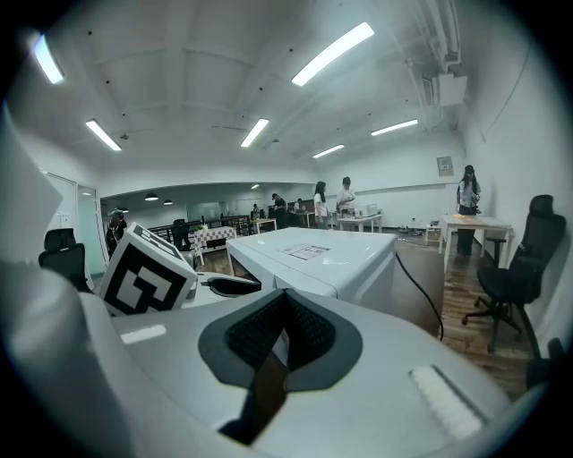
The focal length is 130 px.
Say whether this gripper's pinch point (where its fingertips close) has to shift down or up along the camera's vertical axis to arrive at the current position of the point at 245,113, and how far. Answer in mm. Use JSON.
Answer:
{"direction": "up", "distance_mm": 2807}

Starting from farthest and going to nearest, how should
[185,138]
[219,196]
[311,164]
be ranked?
[311,164] > [219,196] > [185,138]

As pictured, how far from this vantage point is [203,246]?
3.78m

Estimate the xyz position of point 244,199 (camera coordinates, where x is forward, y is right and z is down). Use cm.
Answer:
(518.9, -167.0, -98.6)

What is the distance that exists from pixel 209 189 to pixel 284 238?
5.08 metres

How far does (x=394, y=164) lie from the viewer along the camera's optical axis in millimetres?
3493

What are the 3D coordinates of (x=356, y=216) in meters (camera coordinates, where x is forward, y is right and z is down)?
(2.572, 1.415, -0.159)

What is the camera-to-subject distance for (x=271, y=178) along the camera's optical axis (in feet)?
15.78

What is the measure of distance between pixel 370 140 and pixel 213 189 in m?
5.80

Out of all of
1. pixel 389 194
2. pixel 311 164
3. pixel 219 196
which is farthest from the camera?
pixel 311 164

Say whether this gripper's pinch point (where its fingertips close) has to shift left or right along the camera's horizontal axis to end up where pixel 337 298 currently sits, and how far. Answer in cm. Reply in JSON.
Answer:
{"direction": "right", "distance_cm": 5.9}

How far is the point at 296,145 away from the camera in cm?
447.4

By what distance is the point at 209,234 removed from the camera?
2.89m

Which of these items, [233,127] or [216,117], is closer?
[216,117]

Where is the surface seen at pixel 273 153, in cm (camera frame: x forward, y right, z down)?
(470.0, -50.3, -262.6)

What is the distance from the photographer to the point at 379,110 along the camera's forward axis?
241.7cm

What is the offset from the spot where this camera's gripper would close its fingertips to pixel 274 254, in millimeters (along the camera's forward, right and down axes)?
(150, -17, 6)

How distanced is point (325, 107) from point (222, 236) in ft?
13.21

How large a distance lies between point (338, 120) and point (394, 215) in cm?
345.0

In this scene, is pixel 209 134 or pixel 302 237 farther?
pixel 209 134

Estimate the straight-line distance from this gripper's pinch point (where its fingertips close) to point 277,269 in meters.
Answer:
0.08

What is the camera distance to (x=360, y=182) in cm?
455.6

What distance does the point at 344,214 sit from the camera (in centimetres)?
291.1

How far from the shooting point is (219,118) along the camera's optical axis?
2721mm

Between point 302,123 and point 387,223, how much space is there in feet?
13.81

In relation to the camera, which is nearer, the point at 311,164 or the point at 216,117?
the point at 216,117

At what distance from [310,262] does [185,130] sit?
4.54 metres
